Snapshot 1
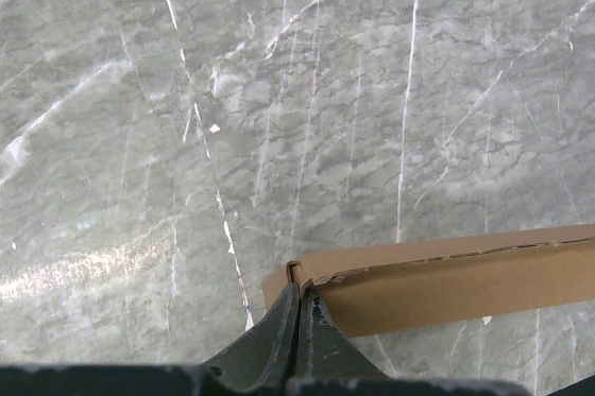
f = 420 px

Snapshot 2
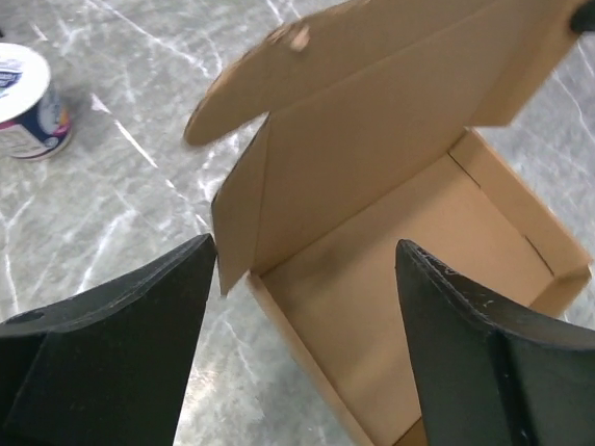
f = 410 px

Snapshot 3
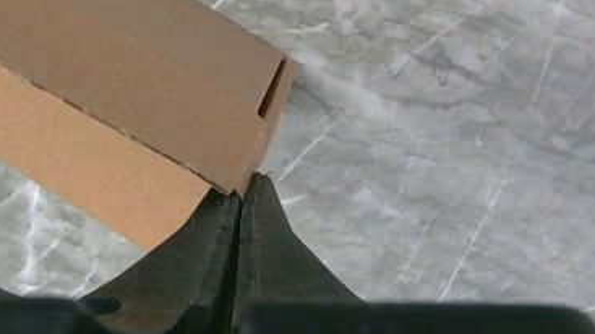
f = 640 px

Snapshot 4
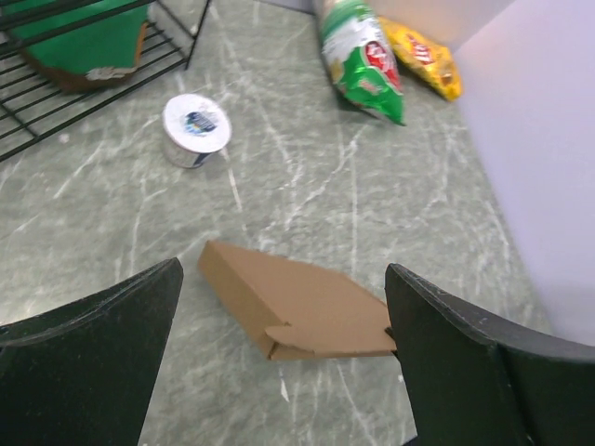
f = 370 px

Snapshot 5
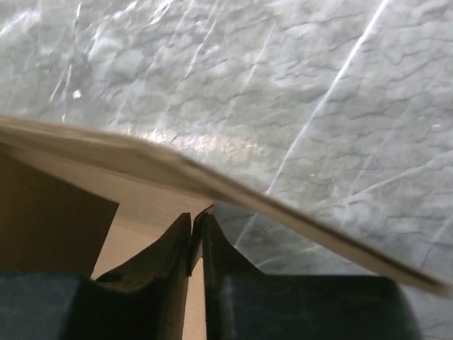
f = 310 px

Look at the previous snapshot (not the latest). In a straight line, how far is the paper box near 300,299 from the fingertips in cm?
18.1
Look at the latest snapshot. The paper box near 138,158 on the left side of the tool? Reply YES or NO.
YES
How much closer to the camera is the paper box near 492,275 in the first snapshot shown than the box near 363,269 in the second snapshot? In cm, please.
12.3
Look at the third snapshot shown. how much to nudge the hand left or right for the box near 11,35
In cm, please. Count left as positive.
+5.6
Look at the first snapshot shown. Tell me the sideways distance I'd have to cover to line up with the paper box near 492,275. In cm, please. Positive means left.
-7.3
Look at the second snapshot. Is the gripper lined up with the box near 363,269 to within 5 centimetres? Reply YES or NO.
NO
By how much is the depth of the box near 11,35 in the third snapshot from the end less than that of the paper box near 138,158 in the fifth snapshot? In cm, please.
4.1
